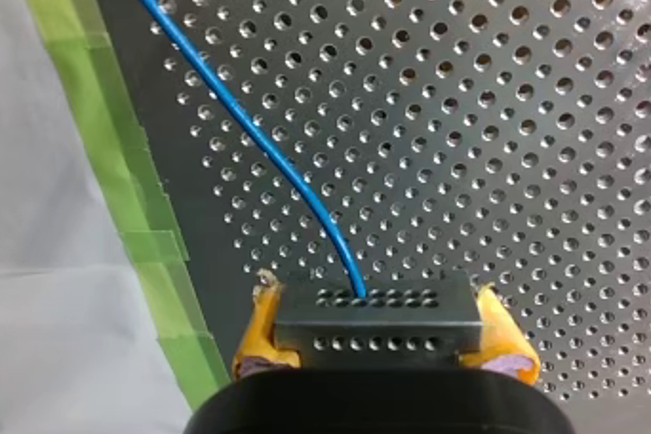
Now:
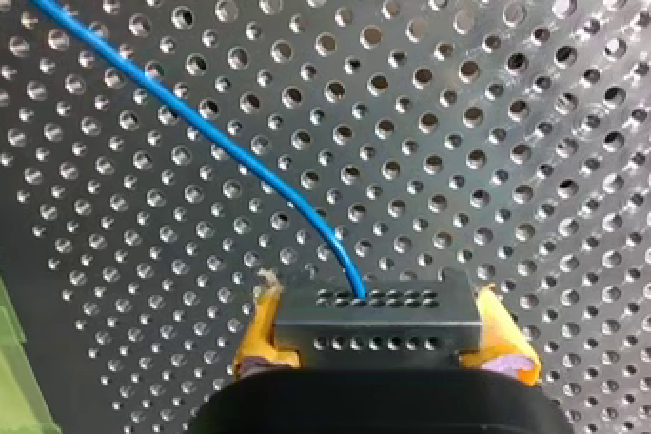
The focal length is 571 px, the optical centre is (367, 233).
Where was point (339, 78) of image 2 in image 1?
[481, 15]
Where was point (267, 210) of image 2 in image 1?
[407, 137]
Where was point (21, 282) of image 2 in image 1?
[189, 208]
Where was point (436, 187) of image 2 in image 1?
[561, 111]
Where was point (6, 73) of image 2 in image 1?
[186, 23]
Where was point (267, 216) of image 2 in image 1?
[406, 142]
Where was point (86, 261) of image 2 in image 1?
[245, 188]
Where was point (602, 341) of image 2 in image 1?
out of view
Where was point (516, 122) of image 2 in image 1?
[639, 49]
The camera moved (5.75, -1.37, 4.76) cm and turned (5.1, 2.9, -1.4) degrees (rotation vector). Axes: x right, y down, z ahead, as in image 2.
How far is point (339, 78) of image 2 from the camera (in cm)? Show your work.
Same point in image 1: (481, 15)
Lens distortion: small
With the camera's turn undone = (481, 15) rotated by (-5.1, -2.9, 1.4) degrees = (453, 75)
Parallax in x = 453 - 339 = 114 px
Pixels from centre = 453 - 367 = 86 px
Depth = (focal length * move right - pixels from centre * move ahead) / parallax = (571 * 5.75 - 86 * 4.76) / 114 = (3283.25 - 409.36) / 114 = 2873.89 / 114 = 25.2 cm
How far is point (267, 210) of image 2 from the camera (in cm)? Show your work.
Same point in image 1: (407, 137)
Lens distortion: small
With the camera's turn undone = (407, 137) rotated by (-5.1, -2.9, 1.4) degrees = (379, 189)
Parallax in x = 379 - 267 = 112 px
Pixels from centre = 379 - 367 = 12 px
Depth = (focal length * move right - pixels from centre * move ahead) / parallax = (571 * 5.75 - 12 * 4.76) / 112 = (3283.25 - 57.12) / 112 = 3226.13 / 112 = 28.8 cm
